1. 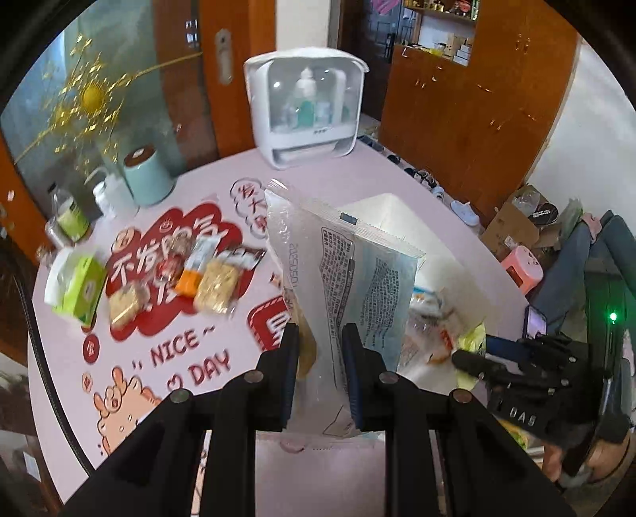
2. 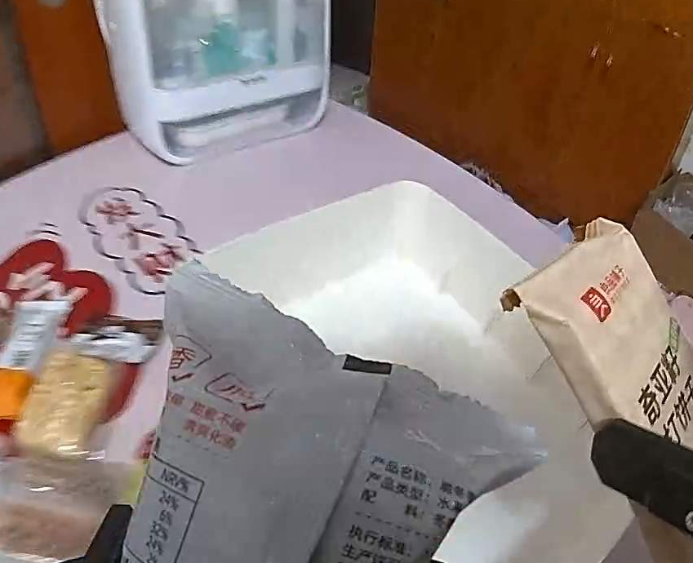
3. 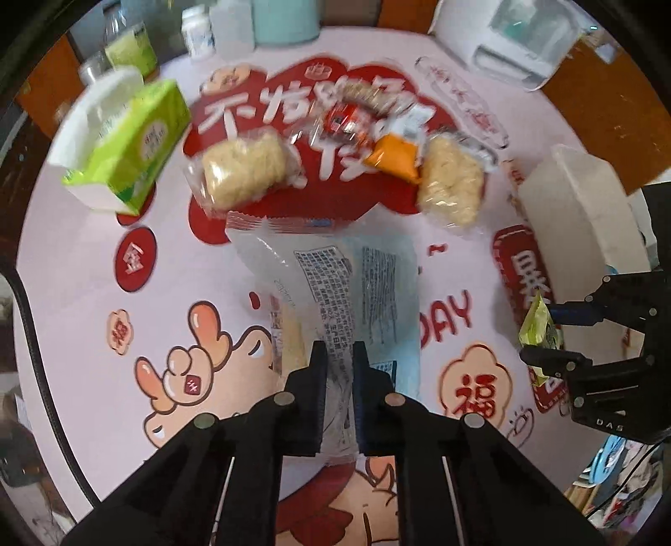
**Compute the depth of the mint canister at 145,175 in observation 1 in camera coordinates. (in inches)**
17.2 in

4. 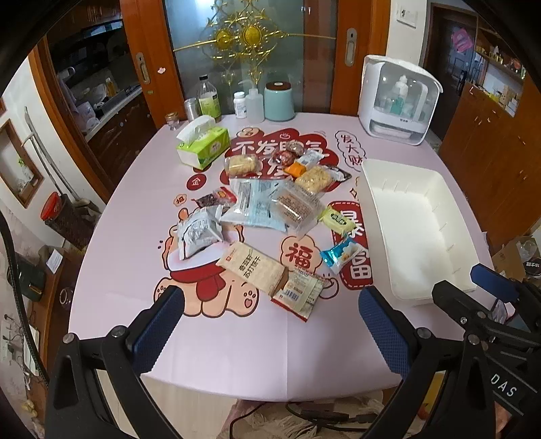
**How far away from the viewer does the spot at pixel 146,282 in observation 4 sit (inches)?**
14.3 in

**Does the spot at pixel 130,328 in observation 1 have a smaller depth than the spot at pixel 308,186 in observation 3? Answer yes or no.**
no

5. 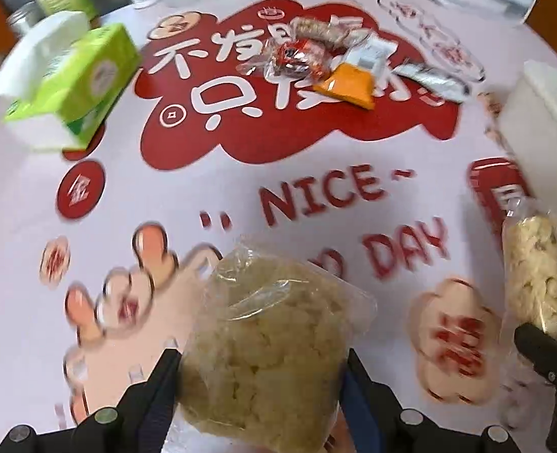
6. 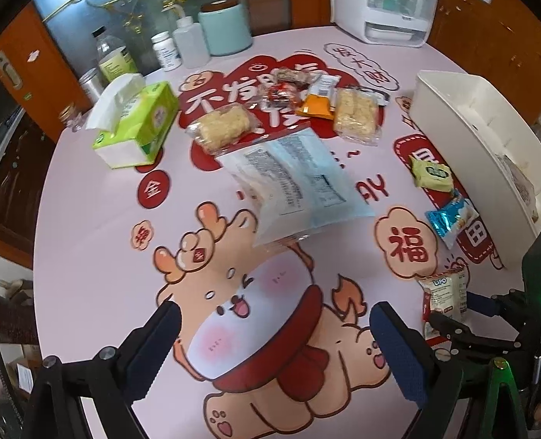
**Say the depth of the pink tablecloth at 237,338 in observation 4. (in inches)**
12.1 in

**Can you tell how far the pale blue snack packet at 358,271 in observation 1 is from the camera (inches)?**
5.0 in

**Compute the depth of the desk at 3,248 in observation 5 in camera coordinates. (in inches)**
8.5 in

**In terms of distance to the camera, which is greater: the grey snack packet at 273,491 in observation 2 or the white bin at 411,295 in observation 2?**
the white bin

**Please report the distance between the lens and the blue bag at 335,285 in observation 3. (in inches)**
4.4 in

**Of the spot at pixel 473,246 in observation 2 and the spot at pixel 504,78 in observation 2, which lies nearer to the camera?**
the spot at pixel 473,246 in observation 2

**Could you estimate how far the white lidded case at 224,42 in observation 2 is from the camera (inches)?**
21.8 in

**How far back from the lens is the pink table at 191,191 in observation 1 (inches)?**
21.0 in

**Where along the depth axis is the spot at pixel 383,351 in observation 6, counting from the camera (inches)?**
3.4 in

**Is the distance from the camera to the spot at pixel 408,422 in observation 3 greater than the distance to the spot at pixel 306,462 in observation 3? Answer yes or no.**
no

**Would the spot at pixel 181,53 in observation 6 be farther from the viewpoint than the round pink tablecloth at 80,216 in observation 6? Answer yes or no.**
yes

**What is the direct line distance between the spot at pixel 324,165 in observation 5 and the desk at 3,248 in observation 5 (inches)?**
12.1 in

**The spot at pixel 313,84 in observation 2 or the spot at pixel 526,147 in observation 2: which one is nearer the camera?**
the spot at pixel 313,84 in observation 2

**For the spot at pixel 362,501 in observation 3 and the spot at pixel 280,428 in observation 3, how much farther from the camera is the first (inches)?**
3.6 in

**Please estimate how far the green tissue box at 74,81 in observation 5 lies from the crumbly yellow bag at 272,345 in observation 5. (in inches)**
10.6 in

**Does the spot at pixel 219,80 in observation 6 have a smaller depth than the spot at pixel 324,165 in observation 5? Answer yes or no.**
no

